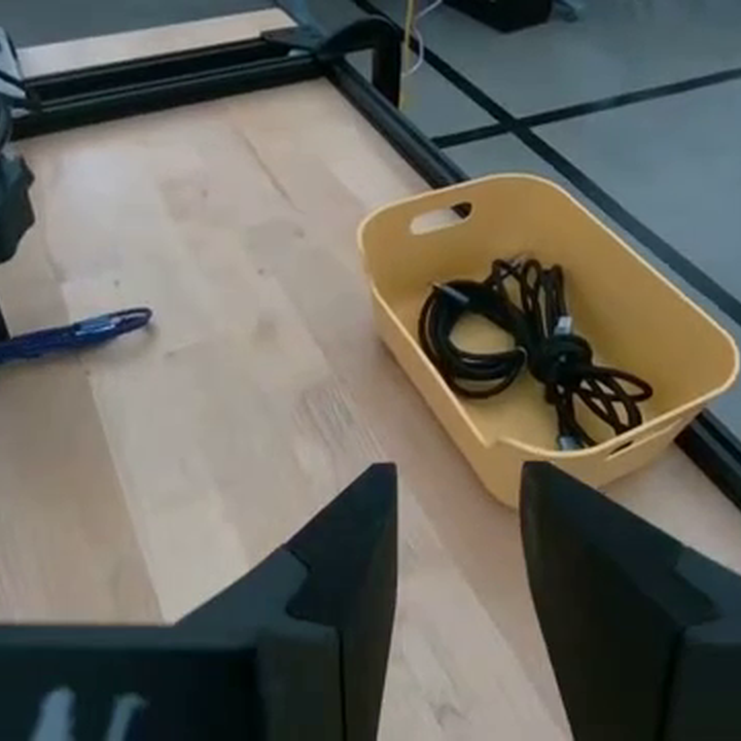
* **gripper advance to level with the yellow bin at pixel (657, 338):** 26.5 centimetres
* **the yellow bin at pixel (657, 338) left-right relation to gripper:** Right
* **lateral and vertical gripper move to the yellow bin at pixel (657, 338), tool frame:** Right: 14.1 centimetres, down: 5.8 centimetres
